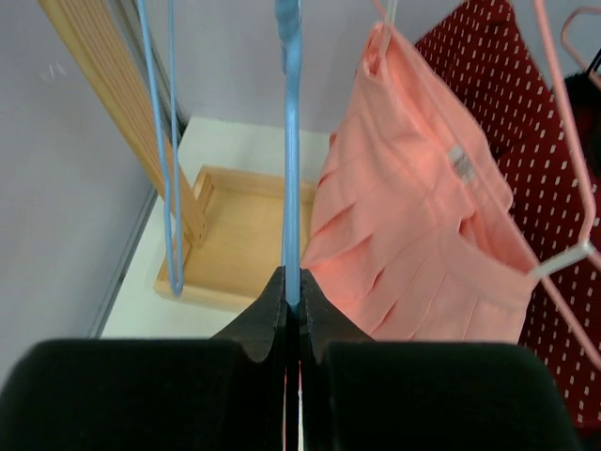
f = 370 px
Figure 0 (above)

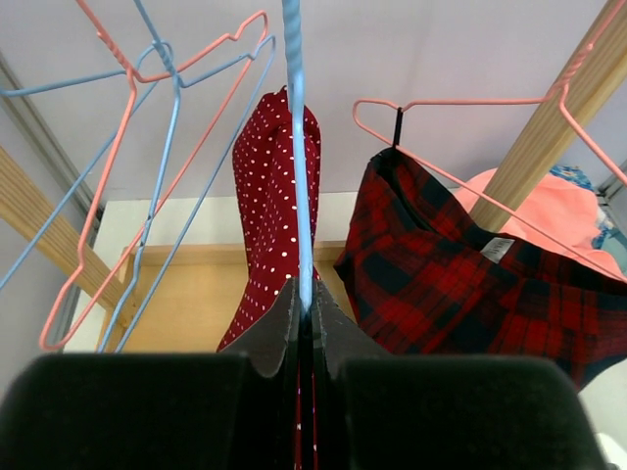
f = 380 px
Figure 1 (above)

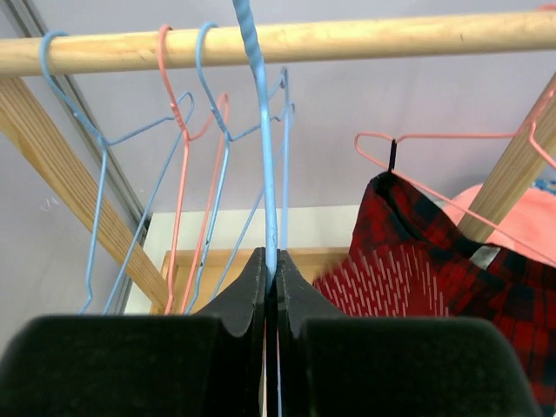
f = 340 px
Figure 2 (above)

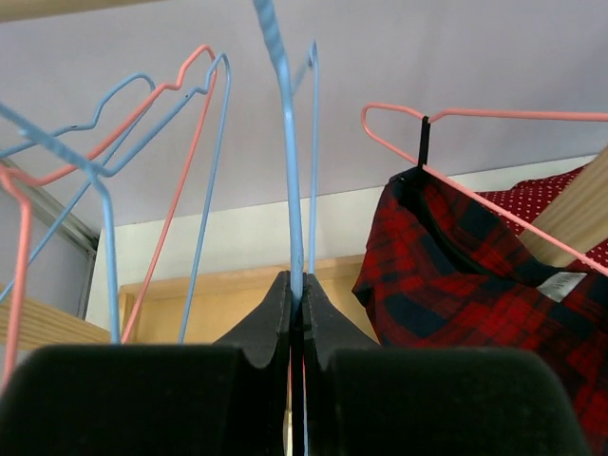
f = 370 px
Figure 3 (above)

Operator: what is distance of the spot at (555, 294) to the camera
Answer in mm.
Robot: 363
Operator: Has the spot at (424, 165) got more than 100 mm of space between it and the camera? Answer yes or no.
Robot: Yes
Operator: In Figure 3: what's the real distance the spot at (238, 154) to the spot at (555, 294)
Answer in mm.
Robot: 468
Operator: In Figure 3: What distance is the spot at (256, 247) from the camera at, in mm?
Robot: 685
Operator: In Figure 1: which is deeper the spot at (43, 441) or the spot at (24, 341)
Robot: spot at (24, 341)
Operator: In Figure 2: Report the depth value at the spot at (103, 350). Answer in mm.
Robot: 32
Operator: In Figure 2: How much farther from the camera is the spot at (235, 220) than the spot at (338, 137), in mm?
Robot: 155
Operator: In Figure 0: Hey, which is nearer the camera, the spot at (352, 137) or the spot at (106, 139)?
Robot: spot at (352, 137)
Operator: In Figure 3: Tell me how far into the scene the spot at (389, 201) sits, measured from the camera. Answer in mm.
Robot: 351
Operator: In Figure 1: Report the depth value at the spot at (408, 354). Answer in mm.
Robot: 523
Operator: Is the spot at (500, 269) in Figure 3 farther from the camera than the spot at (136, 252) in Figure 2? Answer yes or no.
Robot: No
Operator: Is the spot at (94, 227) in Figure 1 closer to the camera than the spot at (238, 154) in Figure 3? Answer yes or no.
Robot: No
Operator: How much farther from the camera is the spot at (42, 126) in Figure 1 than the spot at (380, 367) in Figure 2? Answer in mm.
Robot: 593
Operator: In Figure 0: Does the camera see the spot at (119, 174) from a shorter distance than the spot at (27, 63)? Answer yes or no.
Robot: No
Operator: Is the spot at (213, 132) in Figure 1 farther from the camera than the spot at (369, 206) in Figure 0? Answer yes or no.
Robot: Yes
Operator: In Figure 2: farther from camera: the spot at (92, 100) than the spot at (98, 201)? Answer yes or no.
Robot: Yes
